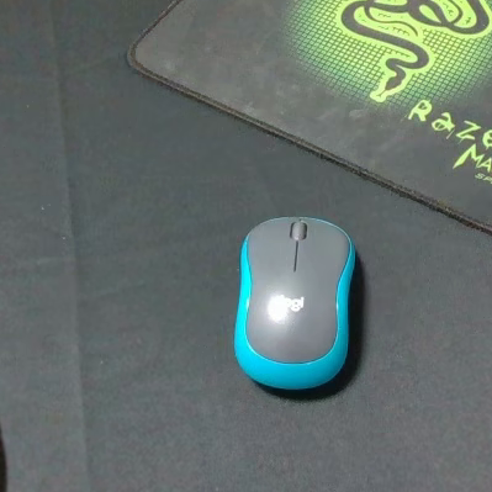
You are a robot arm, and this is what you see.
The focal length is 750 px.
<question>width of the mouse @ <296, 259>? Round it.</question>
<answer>5 centimeters</answer>
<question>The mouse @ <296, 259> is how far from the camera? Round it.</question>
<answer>35 centimeters</answer>
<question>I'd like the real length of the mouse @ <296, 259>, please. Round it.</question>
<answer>9 centimeters</answer>
